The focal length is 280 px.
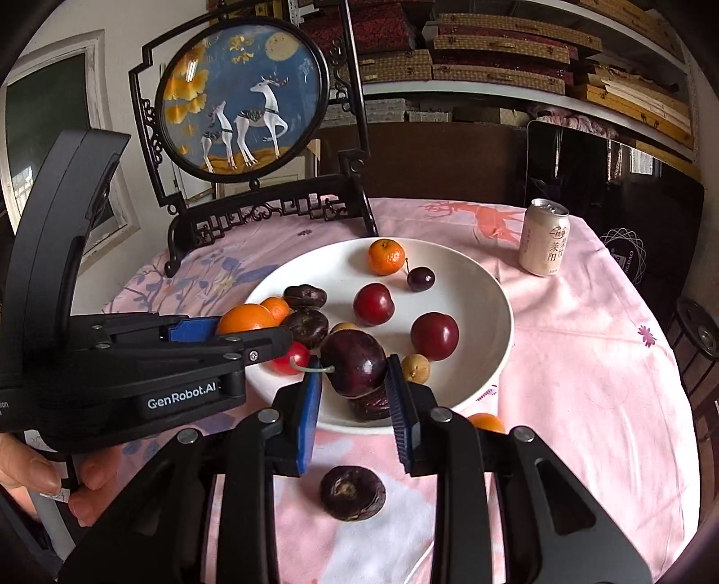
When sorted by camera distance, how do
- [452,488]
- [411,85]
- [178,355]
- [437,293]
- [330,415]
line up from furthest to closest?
[411,85] → [437,293] → [330,415] → [178,355] → [452,488]

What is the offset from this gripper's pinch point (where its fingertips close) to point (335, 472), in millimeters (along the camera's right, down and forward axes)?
(-14, 77, 19)

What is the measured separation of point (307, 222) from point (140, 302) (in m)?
0.347

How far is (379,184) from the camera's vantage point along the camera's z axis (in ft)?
3.614

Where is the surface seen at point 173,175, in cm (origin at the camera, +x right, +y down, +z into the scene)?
(-95.0, -61.3, 111.7)

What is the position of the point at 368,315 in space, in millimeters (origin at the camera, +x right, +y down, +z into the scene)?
(12, 20, 252)

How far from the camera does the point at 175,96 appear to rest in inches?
11.95

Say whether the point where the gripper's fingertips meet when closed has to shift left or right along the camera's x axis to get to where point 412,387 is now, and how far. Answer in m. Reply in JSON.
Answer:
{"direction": "right", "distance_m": 0.020}

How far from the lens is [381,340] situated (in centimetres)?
25.2

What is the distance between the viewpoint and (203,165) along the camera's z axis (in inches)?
15.40

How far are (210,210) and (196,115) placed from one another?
0.183m

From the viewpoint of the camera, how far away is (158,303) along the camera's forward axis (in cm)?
36.2

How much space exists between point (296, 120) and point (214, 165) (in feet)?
0.528

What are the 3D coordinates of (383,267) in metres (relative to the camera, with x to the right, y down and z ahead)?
(0.032, -0.030, 0.317)

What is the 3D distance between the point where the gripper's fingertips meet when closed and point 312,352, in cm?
11.6

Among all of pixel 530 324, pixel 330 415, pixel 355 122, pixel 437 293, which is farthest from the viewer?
pixel 355 122

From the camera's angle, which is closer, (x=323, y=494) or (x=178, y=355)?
(x=178, y=355)

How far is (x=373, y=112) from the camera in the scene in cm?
98.2

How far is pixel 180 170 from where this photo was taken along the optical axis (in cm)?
111.8

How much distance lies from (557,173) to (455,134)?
409 mm

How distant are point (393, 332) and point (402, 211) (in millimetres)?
319

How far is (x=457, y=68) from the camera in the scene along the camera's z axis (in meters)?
0.720

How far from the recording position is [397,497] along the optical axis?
0.471 feet

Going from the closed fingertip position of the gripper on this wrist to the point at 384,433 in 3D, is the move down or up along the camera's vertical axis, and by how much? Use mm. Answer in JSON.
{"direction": "down", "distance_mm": 47}

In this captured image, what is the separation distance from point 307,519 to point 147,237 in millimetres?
1409

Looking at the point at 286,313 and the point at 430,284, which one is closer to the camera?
the point at 286,313

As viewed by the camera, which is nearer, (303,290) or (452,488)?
(452,488)
